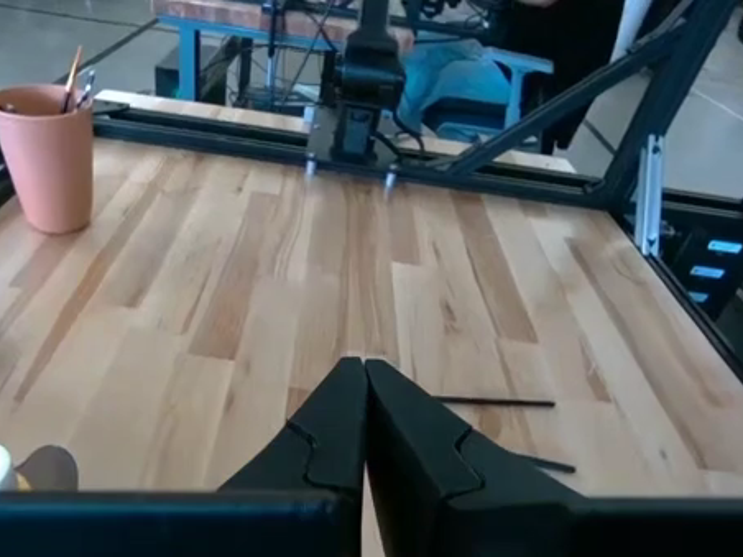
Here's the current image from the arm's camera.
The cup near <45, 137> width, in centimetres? 7.5 cm
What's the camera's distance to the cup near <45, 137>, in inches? 17.7 in
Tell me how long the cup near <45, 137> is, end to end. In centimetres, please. 13.6 cm
